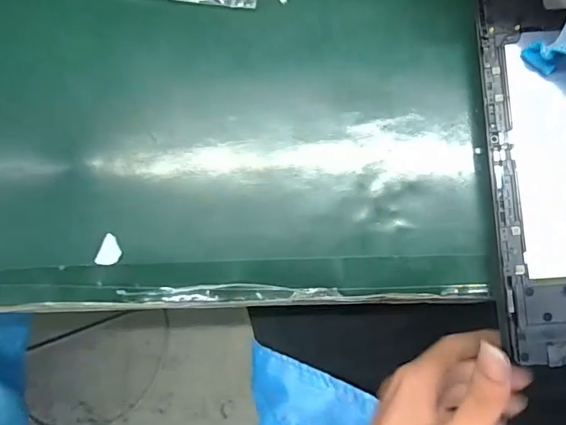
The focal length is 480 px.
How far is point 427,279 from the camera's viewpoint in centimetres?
28.0

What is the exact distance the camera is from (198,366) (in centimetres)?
107.6

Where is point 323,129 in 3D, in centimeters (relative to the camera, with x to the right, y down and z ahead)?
(2.6, -5.2, 29.6)

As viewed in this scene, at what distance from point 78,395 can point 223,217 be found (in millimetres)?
928

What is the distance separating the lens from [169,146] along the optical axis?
0.32m

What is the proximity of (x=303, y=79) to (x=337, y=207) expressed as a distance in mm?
84

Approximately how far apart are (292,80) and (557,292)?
19.8cm

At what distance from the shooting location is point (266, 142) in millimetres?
305

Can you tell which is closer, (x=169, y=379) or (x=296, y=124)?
(x=296, y=124)

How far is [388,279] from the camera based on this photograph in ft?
0.93

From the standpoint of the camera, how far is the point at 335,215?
0.958 feet

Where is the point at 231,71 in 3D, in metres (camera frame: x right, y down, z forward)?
(-0.032, -0.091, 0.309)

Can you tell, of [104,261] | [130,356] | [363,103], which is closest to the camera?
[363,103]

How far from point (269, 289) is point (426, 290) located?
94mm

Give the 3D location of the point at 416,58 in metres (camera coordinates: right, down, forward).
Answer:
(0.083, -0.096, 0.282)

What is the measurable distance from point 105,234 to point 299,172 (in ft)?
0.42

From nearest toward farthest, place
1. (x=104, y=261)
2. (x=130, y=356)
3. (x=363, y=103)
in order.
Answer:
(x=363, y=103)
(x=104, y=261)
(x=130, y=356)

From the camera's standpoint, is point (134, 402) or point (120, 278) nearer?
point (120, 278)

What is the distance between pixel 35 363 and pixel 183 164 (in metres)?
0.86

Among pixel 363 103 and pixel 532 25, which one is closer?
pixel 532 25

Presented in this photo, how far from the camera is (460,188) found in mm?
278

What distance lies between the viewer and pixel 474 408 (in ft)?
0.77

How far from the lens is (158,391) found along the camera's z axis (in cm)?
108.5
